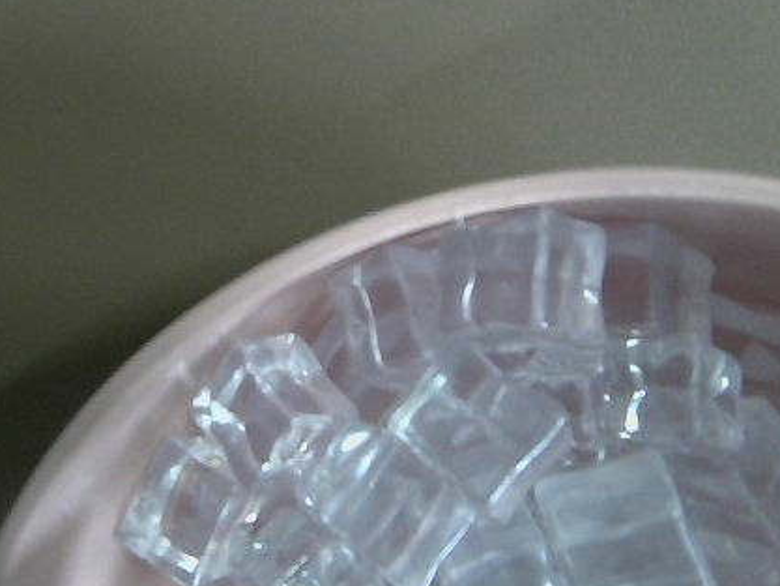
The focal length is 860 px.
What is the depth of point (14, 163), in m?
0.22
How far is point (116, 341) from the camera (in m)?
0.22
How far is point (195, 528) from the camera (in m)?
0.17
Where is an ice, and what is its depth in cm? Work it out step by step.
Location: (266, 380)
Edge pixels: (216, 441), (318, 364)
Size in pixels = sqrt((318 - 216)^2 + (441 - 364)^2) = 128 px
True size ≈ 2.6 cm
Distance = focal length * true size / size in pixels = 860 * 2.6 / 128 = 17.5 cm
